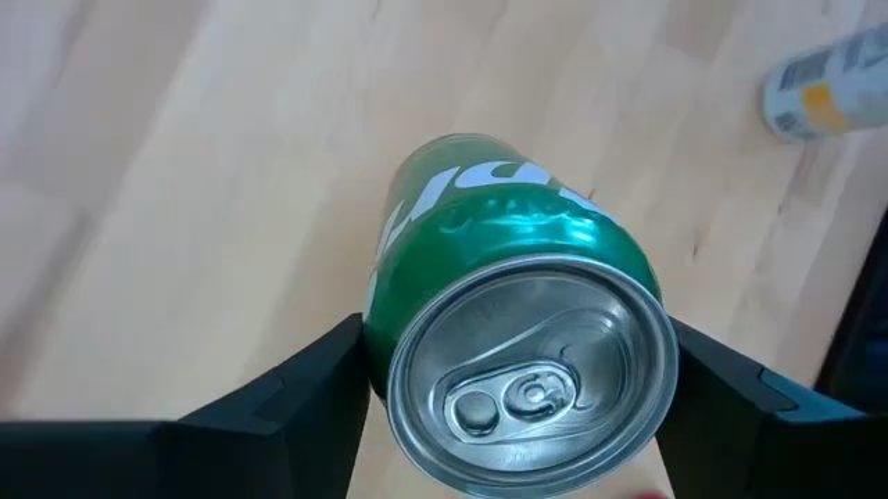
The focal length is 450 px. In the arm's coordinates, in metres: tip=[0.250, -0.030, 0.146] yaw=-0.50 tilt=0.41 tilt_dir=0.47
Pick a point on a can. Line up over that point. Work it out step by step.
Can: pixel (522, 344)
Going straight down, the gripper lands at: (489, 332)
Error right in the picture: about -0.004 m
Error up in the picture: about 0.003 m
Picture right, in the arm's axes = (cos(yaw), sin(yaw)) = (cos(-0.50), sin(-0.50)) = (0.878, -0.479)
Picture up, in the arm's axes = (-sin(yaw), cos(yaw)) = (0.479, 0.878)
Move = error right * picture right + error up * picture up = -0.004 * (0.878, -0.479) + 0.003 * (0.479, 0.878) = (-0.002, 0.005) m
New position = tip + move = (0.250, -0.030) + (-0.002, 0.005) = (0.248, -0.025) m
Length of the move = sqrt((-0.002)^2 + 0.005^2) = 0.005 m
Lined up already (within 0.02 m)? 0.005 < 0.02, so yes
